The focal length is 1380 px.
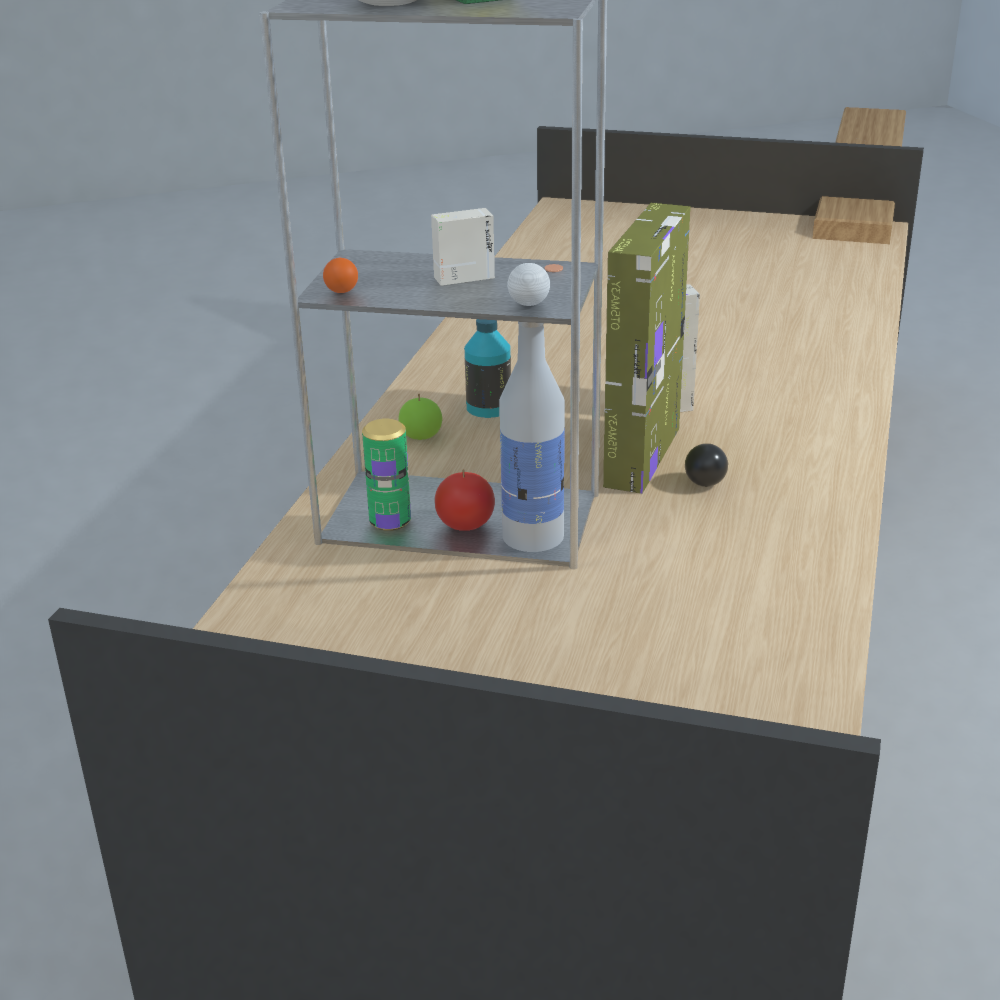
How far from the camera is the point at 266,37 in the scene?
1401mm

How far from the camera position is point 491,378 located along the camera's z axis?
1.968 meters

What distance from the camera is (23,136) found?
4.742 m

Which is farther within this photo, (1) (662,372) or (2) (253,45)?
(2) (253,45)

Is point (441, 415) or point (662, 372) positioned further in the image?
point (441, 415)

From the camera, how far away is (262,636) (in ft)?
5.065

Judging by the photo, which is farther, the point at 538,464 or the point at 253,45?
the point at 253,45

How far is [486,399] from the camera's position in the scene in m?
1.985

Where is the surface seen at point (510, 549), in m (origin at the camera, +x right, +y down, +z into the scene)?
(0.013, 0.060, 1.678)

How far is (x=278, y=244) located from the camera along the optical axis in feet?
14.700

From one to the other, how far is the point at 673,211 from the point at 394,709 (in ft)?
2.768

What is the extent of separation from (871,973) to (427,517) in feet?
2.897

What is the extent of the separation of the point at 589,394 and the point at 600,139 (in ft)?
1.835

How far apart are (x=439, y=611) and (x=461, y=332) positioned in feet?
2.626

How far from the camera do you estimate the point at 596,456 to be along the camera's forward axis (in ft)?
5.793

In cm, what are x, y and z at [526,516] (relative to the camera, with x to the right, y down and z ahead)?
(3.2, 2.0, 164.8)

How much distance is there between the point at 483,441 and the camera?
6.354ft

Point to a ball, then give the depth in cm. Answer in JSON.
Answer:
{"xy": [528, 284], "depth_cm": 149.6}
